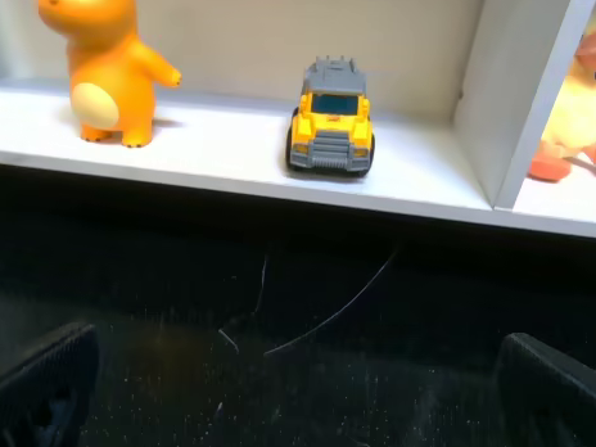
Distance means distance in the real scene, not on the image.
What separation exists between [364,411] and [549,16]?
0.26 meters

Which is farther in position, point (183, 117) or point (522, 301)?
point (183, 117)

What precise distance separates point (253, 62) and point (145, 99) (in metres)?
0.16

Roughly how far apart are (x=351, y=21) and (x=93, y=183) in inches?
13.09

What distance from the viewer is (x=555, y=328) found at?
1.059 feet

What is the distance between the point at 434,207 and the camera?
296 mm

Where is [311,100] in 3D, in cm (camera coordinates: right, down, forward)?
(0.9, -8.5, 29.0)

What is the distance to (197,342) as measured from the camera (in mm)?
288

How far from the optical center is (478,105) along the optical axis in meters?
0.36

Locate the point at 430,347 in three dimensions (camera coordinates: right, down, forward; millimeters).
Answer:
(94, 88, 300)

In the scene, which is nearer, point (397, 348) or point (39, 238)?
point (397, 348)

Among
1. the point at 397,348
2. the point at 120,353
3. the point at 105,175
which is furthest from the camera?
the point at 105,175

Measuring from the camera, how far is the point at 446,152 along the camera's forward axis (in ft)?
1.21

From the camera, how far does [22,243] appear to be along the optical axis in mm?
369

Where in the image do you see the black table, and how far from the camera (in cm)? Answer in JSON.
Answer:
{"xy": [261, 328], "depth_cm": 30.4}

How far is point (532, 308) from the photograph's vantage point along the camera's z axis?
33.9cm

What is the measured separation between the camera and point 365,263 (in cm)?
37.5

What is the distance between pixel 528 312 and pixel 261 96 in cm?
33.8
